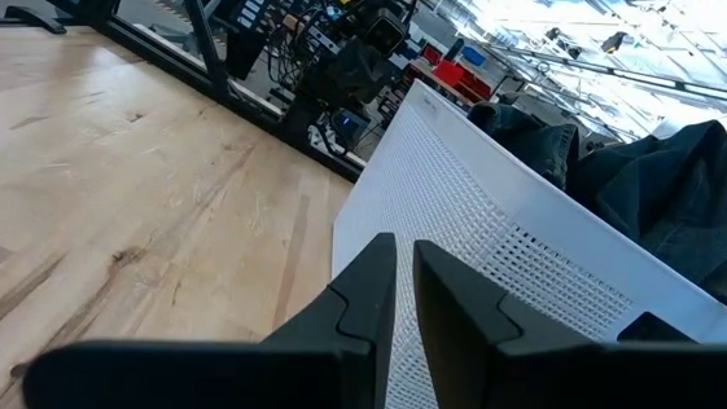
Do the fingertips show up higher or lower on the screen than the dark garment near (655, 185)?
lower
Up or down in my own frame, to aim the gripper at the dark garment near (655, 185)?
down
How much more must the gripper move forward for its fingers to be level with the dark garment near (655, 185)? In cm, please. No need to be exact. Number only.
24
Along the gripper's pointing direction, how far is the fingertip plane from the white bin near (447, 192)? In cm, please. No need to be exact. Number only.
15
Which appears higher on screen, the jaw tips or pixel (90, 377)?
the jaw tips
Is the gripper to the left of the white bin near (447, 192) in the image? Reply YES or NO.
YES
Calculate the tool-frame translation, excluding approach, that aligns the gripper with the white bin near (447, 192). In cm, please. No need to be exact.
right by 5, then down by 4
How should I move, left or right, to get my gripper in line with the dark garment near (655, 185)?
right
